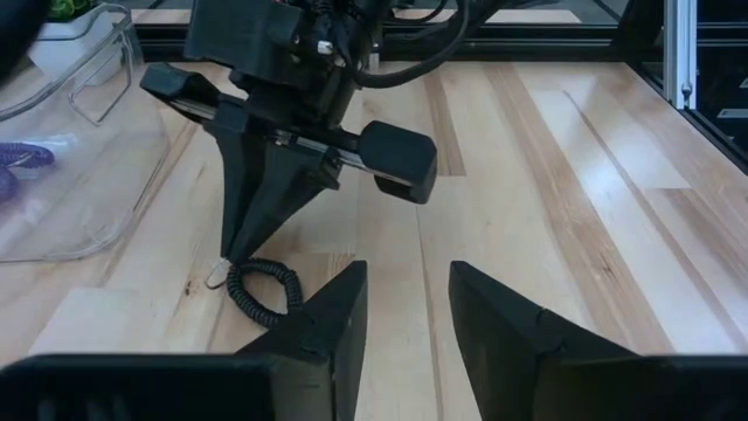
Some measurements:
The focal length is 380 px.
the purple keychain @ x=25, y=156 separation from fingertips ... 37 cm
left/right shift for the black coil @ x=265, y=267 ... 8 cm to the left
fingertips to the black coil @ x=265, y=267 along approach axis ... 12 cm
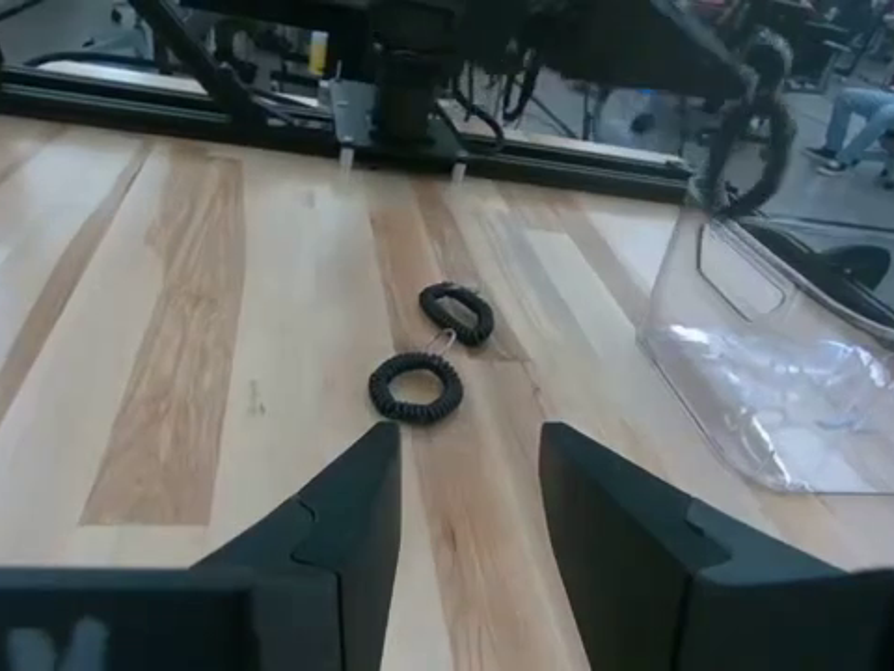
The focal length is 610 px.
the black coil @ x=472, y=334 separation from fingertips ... 25 cm
